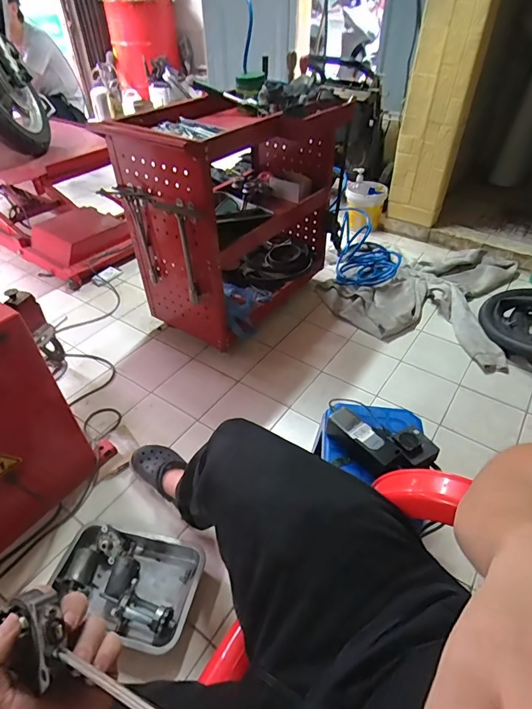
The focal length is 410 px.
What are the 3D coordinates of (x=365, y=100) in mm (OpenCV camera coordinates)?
(485, -1244, 2007)

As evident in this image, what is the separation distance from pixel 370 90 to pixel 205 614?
2.24m

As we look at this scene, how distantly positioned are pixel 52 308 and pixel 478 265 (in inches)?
77.93

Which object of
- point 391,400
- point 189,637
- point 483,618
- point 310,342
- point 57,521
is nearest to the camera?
point 483,618

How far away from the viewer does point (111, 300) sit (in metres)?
1.80

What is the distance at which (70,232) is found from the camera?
7.499 ft

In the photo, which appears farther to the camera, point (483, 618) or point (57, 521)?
point (57, 521)

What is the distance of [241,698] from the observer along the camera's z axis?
359 millimetres

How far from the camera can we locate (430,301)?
1755 mm

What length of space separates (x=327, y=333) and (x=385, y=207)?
46.91 inches

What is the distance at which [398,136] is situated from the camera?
2.38m

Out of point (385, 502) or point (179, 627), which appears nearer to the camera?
point (385, 502)

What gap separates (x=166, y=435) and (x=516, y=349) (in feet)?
4.12

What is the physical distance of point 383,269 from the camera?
6.167 feet

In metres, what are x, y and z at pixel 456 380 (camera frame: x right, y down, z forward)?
(0.656, 0.089, 1.415)

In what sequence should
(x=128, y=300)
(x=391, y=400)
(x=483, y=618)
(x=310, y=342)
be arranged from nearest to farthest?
1. (x=483, y=618)
2. (x=391, y=400)
3. (x=310, y=342)
4. (x=128, y=300)

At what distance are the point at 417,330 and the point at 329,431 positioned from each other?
0.91 meters

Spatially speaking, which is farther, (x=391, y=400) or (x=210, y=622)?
(x=391, y=400)

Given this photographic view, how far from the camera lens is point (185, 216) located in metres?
1.13

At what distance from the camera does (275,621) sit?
39.7cm

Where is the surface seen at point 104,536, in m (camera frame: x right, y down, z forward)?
(-0.379, 0.425, 0.959)

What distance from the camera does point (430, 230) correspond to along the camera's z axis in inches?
89.36

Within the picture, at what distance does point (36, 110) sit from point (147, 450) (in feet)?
5.14
